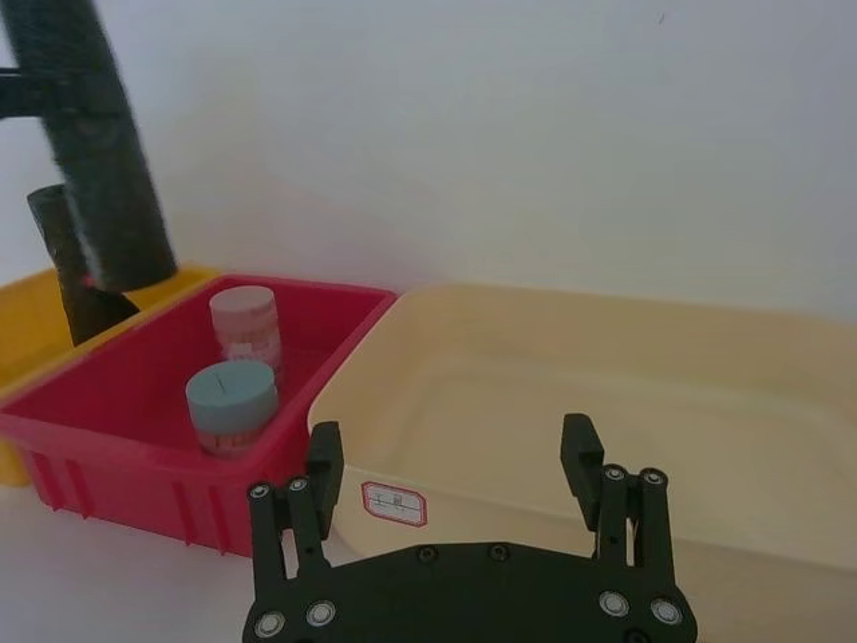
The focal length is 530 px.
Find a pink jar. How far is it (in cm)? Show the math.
Position in the image: (245, 308)
Opposite edges: (216, 334), (277, 325)
Apparent size = √((277 - 216)² + (334 - 325)²) = 62 px
Physical size ≈ 4.6 cm
Distance = focal length · physical size / apparent size = 530 · 4.6 / 62 = 39.3 cm
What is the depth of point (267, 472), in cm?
26.7
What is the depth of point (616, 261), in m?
0.431
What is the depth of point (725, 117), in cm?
36.9
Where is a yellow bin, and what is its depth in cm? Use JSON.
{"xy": [36, 347], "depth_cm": 49.6}
